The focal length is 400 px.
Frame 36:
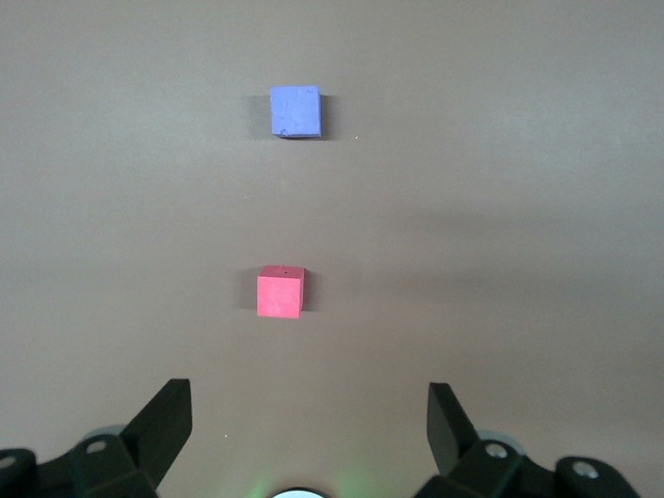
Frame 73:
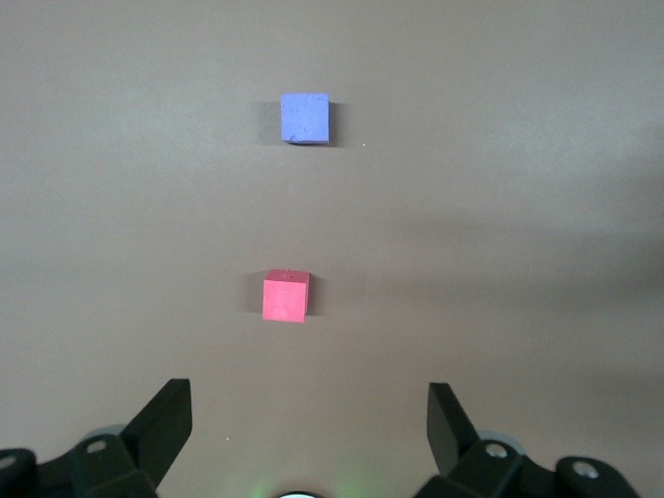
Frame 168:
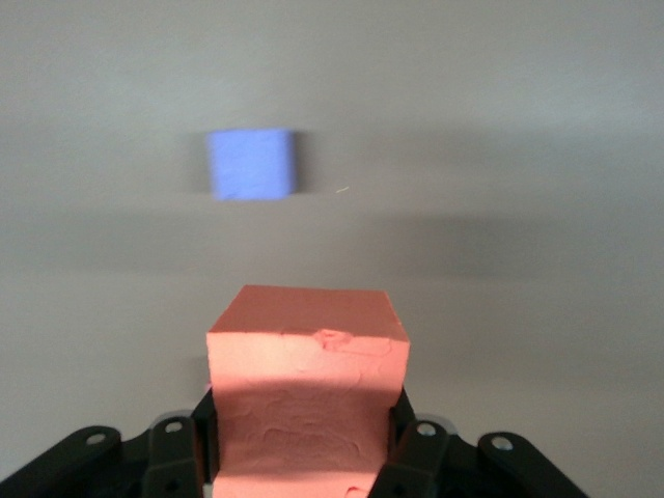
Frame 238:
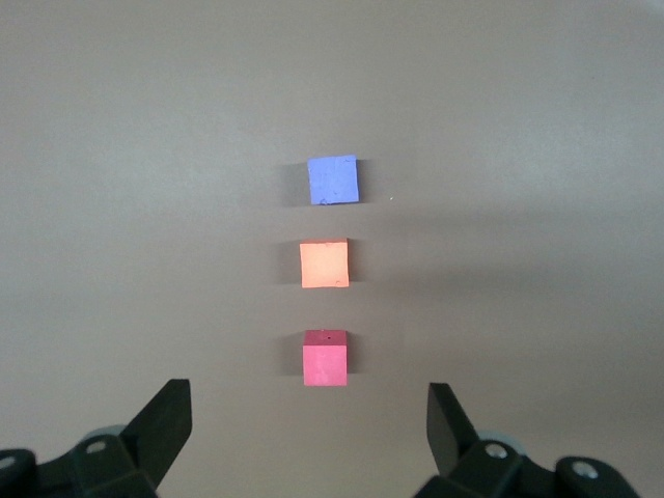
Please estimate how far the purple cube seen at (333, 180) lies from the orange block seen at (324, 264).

Approx. 10.9 cm.

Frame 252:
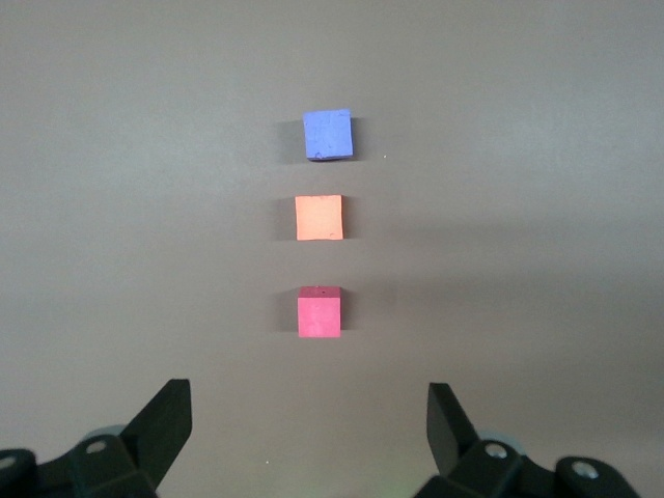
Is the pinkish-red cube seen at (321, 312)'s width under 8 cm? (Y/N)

Y.

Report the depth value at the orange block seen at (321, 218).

Approx. 54.5 cm.

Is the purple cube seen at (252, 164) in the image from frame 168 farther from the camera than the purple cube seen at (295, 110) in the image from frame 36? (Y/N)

N.

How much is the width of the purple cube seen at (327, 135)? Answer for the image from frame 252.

Approx. 6.3 cm.

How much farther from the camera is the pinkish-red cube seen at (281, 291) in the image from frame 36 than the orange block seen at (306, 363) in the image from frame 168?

43.8 cm.

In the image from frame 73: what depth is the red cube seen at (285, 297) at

Approx. 57.2 cm.

